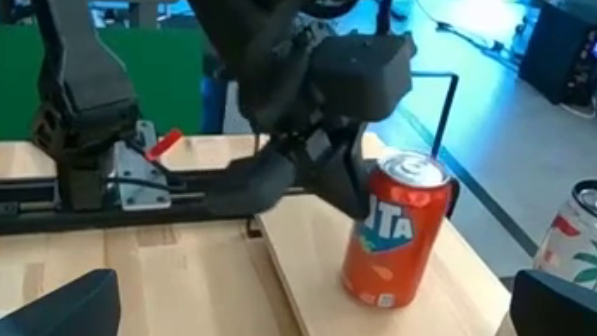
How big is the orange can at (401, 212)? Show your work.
Physical span: about 12.6 cm
Endpoints: (371, 303), (422, 153)
Span in pixels = sqrt((422 - 371)^2 + (303 - 153)^2) = 158 px
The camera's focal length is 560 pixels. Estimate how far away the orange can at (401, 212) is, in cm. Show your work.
Distance = focal length * physical span / span in pixels = 560 * 12.6 / 158 = 44.7 cm
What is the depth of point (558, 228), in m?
0.35
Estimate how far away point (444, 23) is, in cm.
422.8
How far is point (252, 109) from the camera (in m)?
0.35
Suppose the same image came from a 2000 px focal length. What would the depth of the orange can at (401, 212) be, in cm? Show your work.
Distance = focal length * physical span / span in pixels = 2000 * 12.6 / 158 = 159.5 cm
